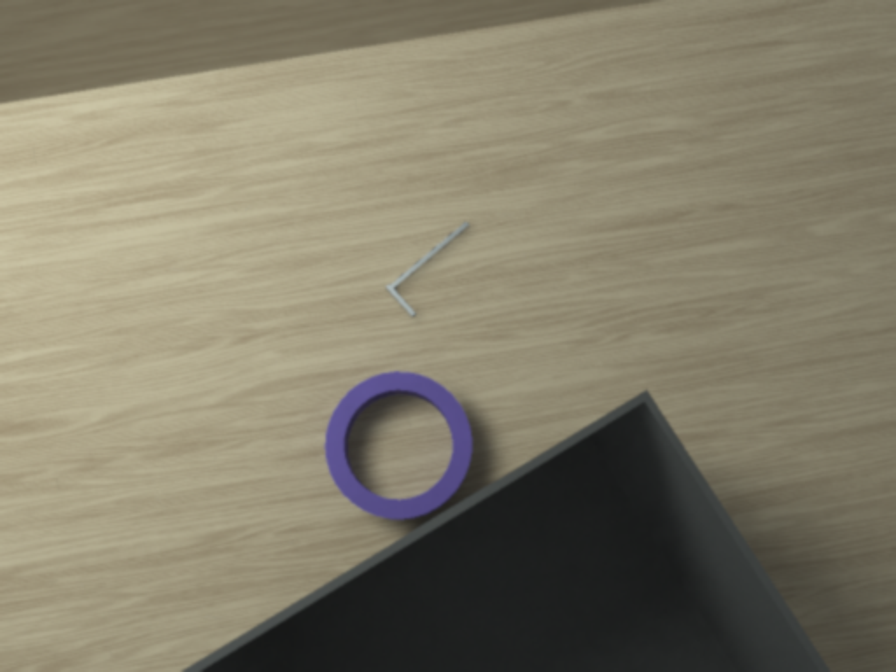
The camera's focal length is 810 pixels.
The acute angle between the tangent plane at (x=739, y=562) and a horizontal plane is 89 deg.
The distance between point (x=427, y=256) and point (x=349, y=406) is 5 inches.
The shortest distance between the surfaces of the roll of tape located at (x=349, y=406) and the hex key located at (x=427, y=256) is 2 inches.
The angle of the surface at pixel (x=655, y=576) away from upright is 90 deg.
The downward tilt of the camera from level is 77 deg.
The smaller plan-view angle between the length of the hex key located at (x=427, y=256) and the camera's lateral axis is 42 deg.
